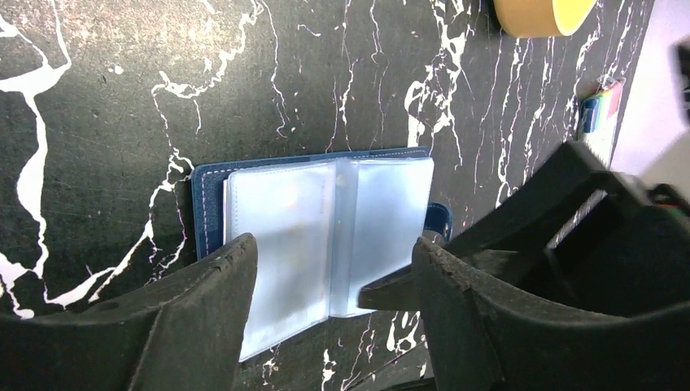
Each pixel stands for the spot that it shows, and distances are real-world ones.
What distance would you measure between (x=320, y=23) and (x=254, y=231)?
0.104 metres

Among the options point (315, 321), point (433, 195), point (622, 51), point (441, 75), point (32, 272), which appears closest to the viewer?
point (32, 272)

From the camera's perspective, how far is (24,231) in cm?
11.6

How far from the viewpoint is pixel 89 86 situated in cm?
11.7

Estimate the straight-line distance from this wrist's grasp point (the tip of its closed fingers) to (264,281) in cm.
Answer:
4.4

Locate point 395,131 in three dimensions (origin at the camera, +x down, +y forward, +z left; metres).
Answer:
(-0.042, 0.220, -0.035)

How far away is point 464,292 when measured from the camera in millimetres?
86

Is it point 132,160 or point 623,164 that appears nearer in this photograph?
point 132,160

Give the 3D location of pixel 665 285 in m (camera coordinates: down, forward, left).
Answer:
(0.027, 0.109, -0.102)

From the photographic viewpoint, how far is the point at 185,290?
0.085m

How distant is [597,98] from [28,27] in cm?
50.8

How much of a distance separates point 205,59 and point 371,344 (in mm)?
218

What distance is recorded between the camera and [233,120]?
0.500 feet

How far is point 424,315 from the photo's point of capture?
12.6cm

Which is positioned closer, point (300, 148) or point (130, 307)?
point (130, 307)

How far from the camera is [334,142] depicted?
0.191 m

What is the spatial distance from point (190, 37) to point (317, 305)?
0.478ft

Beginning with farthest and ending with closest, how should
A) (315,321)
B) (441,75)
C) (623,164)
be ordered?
(623,164) > (441,75) > (315,321)

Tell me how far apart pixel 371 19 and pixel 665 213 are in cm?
15.3

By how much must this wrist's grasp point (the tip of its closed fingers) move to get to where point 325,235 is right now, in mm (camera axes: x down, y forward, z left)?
(2, 40, 5)

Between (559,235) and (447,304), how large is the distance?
10.2 centimetres

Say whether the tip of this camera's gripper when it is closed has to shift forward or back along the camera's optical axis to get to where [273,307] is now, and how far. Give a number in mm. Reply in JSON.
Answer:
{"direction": "forward", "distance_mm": 28}

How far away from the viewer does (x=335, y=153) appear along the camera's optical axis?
190 mm

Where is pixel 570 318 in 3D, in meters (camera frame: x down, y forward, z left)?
(0.021, 0.061, -0.041)

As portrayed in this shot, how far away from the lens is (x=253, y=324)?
0.171m

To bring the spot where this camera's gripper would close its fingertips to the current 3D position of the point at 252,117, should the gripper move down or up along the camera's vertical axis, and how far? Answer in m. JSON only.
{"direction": "up", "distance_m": 0.054}
